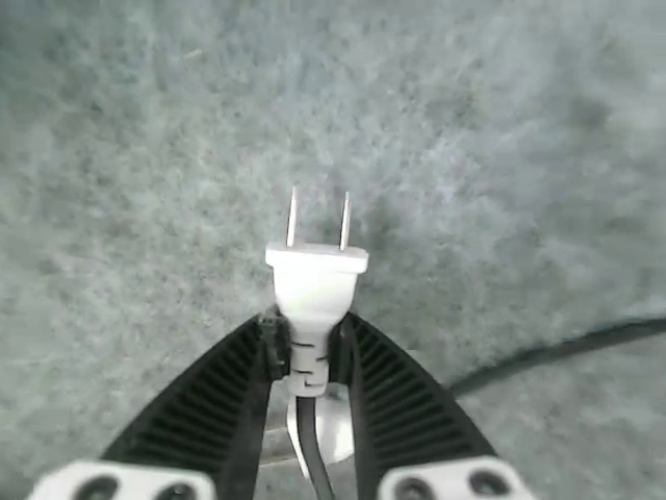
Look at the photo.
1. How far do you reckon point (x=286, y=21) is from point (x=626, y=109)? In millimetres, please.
around 93 millimeters
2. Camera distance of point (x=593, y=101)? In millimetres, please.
around 126 millimeters
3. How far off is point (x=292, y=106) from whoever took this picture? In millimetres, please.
around 124 millimeters
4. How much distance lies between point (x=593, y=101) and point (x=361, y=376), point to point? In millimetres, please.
around 94 millimeters
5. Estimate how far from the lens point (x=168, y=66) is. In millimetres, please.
around 119 millimeters
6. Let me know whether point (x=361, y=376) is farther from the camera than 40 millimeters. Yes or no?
yes
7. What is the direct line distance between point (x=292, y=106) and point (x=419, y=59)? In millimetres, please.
around 35 millimeters
